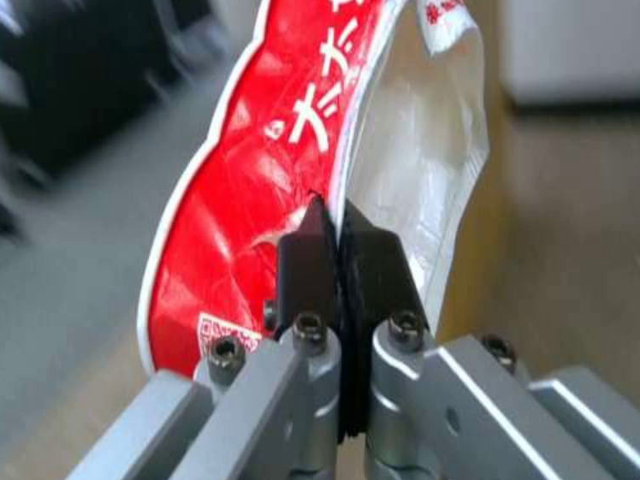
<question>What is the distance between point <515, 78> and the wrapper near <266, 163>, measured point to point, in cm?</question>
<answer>approx. 87.6 cm</answer>
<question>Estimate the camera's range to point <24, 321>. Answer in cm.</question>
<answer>approx. 87.7 cm</answer>
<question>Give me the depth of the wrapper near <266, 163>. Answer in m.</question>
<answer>approx. 0.161 m</answer>
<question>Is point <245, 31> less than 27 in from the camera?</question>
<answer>nope</answer>
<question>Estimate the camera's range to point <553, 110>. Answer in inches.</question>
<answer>approx. 34.4 in</answer>
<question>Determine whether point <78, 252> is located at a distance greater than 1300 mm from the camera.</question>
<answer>nope</answer>
